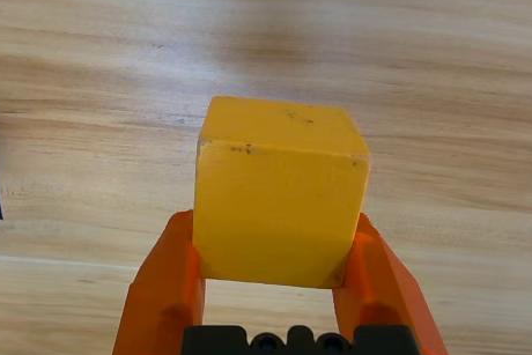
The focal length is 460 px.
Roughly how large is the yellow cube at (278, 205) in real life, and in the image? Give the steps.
Physical span ≈ 5.4 cm
Edge pixels: (272, 282), (288, 103)
Span in pixels = √((288 − 272)² + (282 − 103)²) = 180 px
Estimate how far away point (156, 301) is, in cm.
10.3
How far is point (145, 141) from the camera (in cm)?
24.6
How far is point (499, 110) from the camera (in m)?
0.235
